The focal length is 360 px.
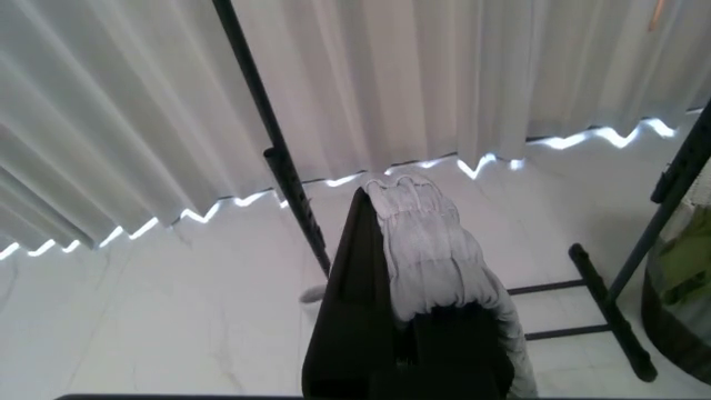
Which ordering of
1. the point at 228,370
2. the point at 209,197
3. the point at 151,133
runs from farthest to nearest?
the point at 209,197 > the point at 151,133 > the point at 228,370

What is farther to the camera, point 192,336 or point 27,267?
point 27,267

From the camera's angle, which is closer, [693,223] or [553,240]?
[693,223]

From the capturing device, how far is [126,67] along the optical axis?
119.0 cm

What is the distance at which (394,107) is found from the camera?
1.381m

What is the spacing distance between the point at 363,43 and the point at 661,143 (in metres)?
1.244

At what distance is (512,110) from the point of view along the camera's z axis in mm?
1344

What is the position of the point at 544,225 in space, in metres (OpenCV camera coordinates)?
(0.680, 0.079, 1.273)

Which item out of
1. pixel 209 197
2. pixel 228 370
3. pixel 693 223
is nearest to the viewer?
pixel 693 223

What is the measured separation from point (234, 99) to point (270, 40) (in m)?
0.243

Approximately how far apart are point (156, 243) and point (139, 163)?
0.367 m

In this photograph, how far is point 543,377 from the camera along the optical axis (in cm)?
94.4

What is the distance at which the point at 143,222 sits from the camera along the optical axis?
164.8 centimetres

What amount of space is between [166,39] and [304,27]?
1.430ft

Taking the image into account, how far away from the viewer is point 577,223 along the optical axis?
1.251 m

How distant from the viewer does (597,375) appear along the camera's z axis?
3.046 ft

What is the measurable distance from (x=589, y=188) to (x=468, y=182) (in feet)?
1.436

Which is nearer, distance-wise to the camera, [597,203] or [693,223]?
[693,223]

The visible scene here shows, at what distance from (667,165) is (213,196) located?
1.857 m

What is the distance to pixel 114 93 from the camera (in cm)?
121.2

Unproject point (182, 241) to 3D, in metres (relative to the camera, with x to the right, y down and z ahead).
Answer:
(-0.745, 0.169, 1.557)

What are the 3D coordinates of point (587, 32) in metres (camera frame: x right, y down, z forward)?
(0.776, -0.567, 1.181)

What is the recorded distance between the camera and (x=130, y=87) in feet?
4.061
